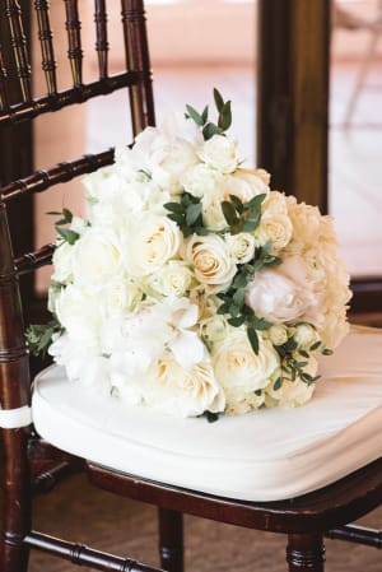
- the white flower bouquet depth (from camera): 1.84 m
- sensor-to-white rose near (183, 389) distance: 1.83 m
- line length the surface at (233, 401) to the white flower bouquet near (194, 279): 0.13 m
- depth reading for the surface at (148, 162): 1.89 m
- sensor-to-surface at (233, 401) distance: 1.84 m
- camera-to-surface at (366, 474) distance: 1.85 m
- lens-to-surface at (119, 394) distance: 1.90 m
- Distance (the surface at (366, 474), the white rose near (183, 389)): 0.20 m
